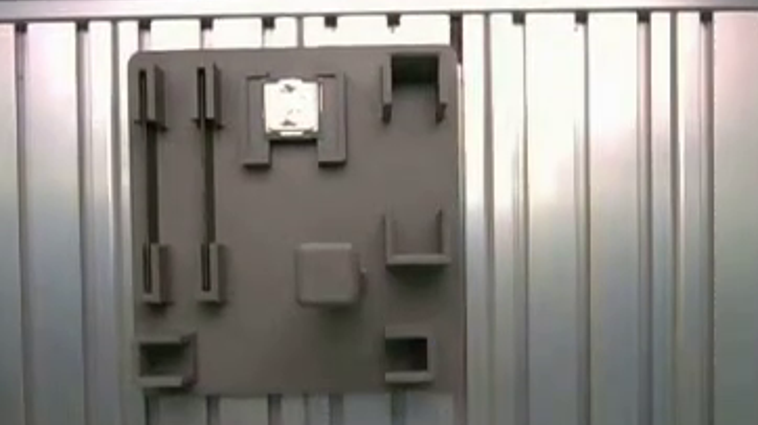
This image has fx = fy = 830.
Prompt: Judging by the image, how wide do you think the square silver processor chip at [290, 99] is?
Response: Approximately 1.3 inches.

